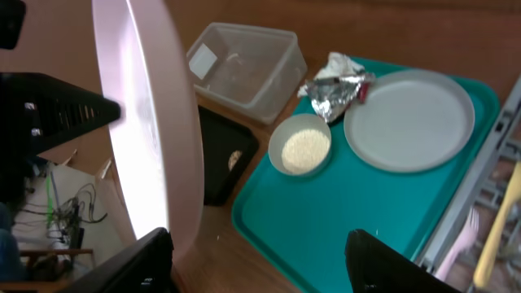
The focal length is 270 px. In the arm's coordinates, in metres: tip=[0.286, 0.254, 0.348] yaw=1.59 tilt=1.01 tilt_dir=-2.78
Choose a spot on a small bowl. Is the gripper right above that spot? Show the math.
Small bowl: at (304, 121)
Going straight down, the gripper lands at: (378, 276)
Error right in the picture ≈ -0.077 m
Error up in the picture ≈ 0.266 m
Picture right, in the arm's axes = (cos(yaw), sin(yaw)) = (cos(1.59), sin(1.59)) = (-0.019, 1.000)
Picture up, in the arm's axes = (-sin(yaw), cos(yaw)) = (-1.000, -0.019)
Move = error right × picture right + error up × picture up = -0.077 × (-0.019, 1.000) + 0.266 × (-1.000, -0.019) = (-0.265, -0.082) m
New position = tip + move = (0.286, 0.254) + (-0.265, -0.082) = (0.021, 0.172) m
Length of the move = √((-0.265)² + (-0.082)²) = 0.277 m
Lined up (within 0.02 m)? 0.277 ≥ 0.02, so no
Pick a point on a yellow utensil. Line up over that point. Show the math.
Yellow utensil: at (513, 195)
Going straight down, the gripper lands at: (378, 276)
Error right in the picture ≈ 0.167 m
Error up in the picture ≈ 0.081 m
Picture right, in the arm's axes = (cos(yaw), sin(yaw)) = (cos(1.59), sin(1.59)) = (-0.019, 1.000)
Picture up, in the arm's axes = (-sin(yaw), cos(yaw)) = (-1.000, -0.019)
Move = error right × picture right + error up × picture up = 0.167 × (-0.019, 1.000) + 0.081 × (-1.000, -0.019) = (-0.084, 0.165) m
New position = tip + move = (0.286, 0.254) + (-0.084, 0.165) = (0.202, 0.419) m
Length of the move = √((-0.084)² + 0.165²) = 0.185 m
Already lined up (within 0.02 m)? 0.185 ≥ 0.02, so no
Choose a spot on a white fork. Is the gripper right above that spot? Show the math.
White fork: at (467, 236)
Going straight down, the gripper lands at: (378, 276)
Error right in the picture ≈ 0.112 m
Error up in the picture ≈ 0.040 m
Picture right, in the arm's axes = (cos(yaw), sin(yaw)) = (cos(1.59), sin(1.59)) = (-0.019, 1.000)
Picture up, in the arm's axes = (-sin(yaw), cos(yaw)) = (-1.000, -0.019)
Move = error right × picture right + error up × picture up = 0.112 × (-0.019, 1.000) + 0.040 × (-1.000, -0.019) = (-0.042, 0.111) m
New position = tip + move = (0.286, 0.254) + (-0.042, 0.111) = (0.244, 0.365) m
Length of the move = √((-0.042)² + 0.111²) = 0.119 m
Lined up (within 0.02 m)? 0.119 ≥ 0.02, so no
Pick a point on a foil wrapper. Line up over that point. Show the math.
Foil wrapper: at (334, 92)
Going straight down, the gripper lands at: (378, 276)
Error right in the picture ≈ -0.013 m
Error up in the picture ≈ 0.305 m
Picture right, in the arm's axes = (cos(yaw), sin(yaw)) = (cos(1.59), sin(1.59)) = (-0.019, 1.000)
Picture up, in the arm's axes = (-sin(yaw), cos(yaw)) = (-1.000, -0.019)
Move = error right × picture right + error up × picture up = -0.013 × (-0.019, 1.000) + 0.305 × (-1.000, -0.019) = (-0.305, -0.019) m
New position = tip + move = (0.286, 0.254) + (-0.305, -0.019) = (-0.019, 0.235) m
Length of the move = √((-0.305)² + (-0.019)²) = 0.306 m
Already lined up (within 0.02 m)? 0.306 ≥ 0.02, so no
